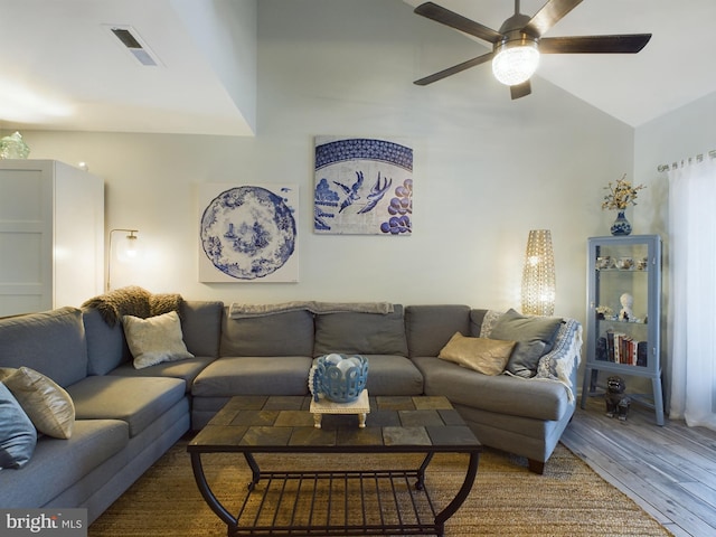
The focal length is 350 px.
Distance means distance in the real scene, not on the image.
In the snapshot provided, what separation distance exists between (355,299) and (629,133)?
119 inches

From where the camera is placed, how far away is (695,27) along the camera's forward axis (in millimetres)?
2320

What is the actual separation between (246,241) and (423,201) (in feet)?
5.48

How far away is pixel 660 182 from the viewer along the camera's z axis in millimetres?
3068

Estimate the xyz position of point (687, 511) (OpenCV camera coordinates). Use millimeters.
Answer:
(1655, 1222, 1764)

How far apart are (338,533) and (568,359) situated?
71.7 inches

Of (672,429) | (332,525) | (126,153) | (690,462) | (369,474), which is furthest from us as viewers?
(126,153)

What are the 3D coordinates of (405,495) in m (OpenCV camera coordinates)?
(0.24, 1.17, 1.81)

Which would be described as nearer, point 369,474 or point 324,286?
point 369,474

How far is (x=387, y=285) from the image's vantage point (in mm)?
3303

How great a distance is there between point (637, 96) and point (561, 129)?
0.58 metres

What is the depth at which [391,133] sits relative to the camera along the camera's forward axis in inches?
128

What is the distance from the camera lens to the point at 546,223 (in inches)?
131

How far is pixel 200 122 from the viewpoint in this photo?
2.94m

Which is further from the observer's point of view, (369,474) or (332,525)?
(369,474)

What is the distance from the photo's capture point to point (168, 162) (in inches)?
126

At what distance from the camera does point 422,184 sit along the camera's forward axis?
3295mm

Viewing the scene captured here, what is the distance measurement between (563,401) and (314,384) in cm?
148

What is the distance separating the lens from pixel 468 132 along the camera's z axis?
329 cm

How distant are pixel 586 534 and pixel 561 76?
3392mm

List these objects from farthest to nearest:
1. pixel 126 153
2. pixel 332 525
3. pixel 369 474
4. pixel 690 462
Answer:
pixel 126 153 → pixel 690 462 → pixel 369 474 → pixel 332 525

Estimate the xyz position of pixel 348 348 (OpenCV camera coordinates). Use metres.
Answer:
(-0.08, 0.67, 2.92)

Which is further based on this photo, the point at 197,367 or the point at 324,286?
the point at 324,286
